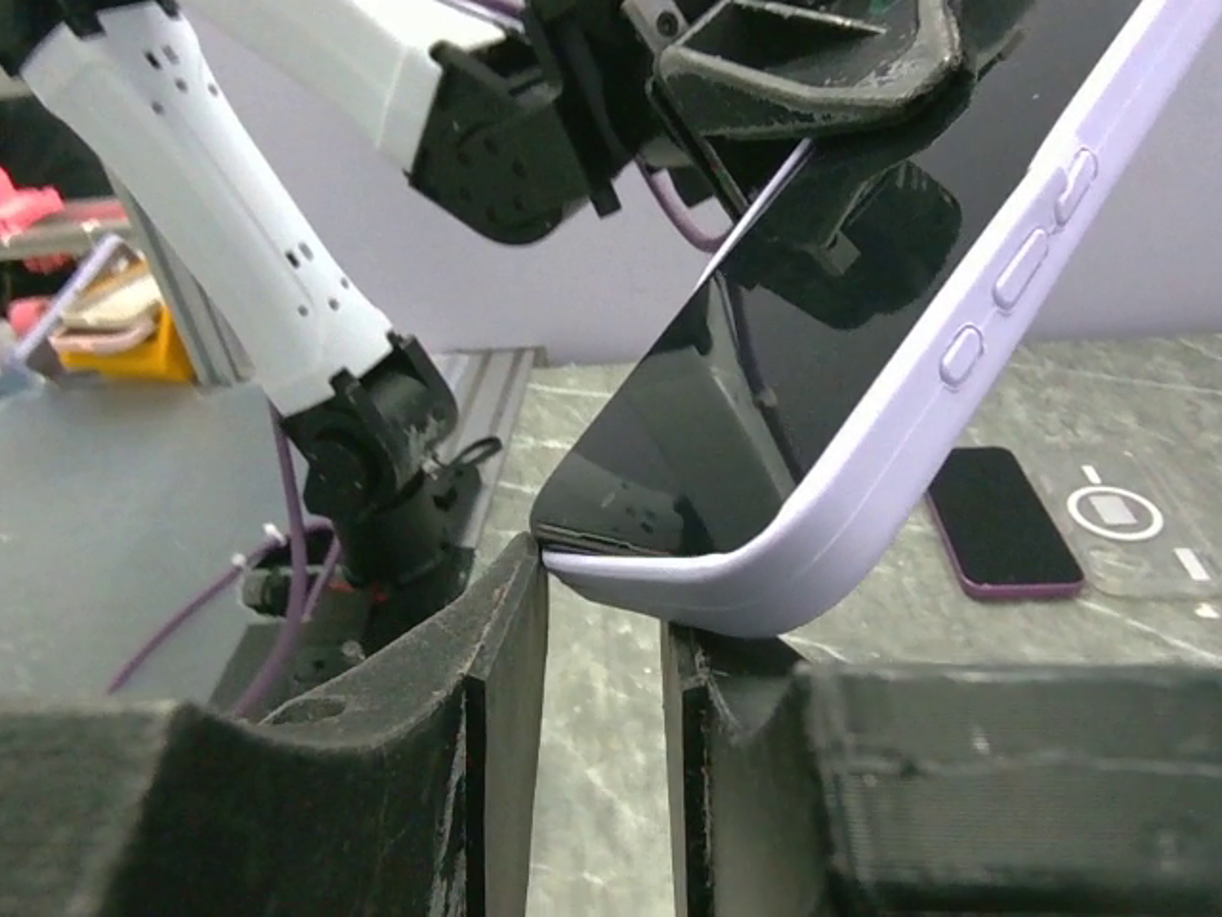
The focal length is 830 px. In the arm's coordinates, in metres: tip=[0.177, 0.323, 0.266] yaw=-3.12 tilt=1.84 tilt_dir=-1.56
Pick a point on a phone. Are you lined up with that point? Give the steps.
Phone: at (1009, 553)
Going straight down, the gripper lands at: (613, 558)
Gap right in the image ≈ 0.215 m
Gap up in the image ≈ 0.269 m
Image right, in the arm's axes = (cos(yaw), sin(yaw)) = (cos(-3.12), sin(-3.12)) = (-1.000, -0.022)
Image up, in the arm's axes = (-sin(yaw), cos(yaw)) = (0.022, -1.000)
Move = gap right · image right + gap up · image up = 0.215 · (-1.000, -0.022) + 0.269 · (0.022, -1.000) = (-0.209, -0.274) m
Target = tip + move = (0.177, 0.323) + (-0.209, -0.274) = (-0.032, 0.049) m
Distance to move = √((-0.209)² + (-0.274)²) = 0.345 m
Lined up (within 0.02 m)? 0.345 ≥ 0.02, so no
